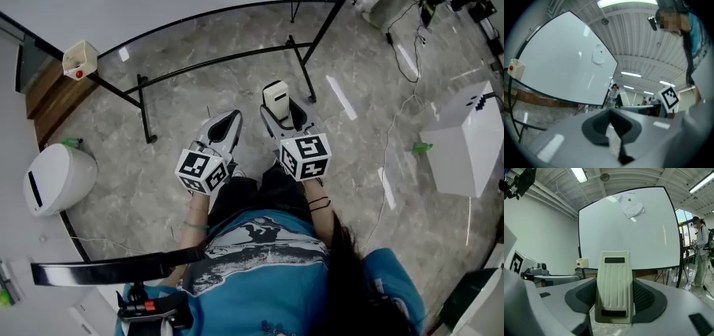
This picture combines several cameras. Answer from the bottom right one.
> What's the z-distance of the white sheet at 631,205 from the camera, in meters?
Close to 0.49 m.
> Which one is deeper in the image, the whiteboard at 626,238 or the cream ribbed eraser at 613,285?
The whiteboard is the more distant one.
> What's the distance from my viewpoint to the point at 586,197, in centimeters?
151 cm.
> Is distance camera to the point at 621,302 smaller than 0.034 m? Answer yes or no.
No
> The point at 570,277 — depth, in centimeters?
Around 12 cm.
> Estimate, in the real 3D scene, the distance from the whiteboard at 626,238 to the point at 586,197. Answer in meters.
They're about 2.13 m apart.
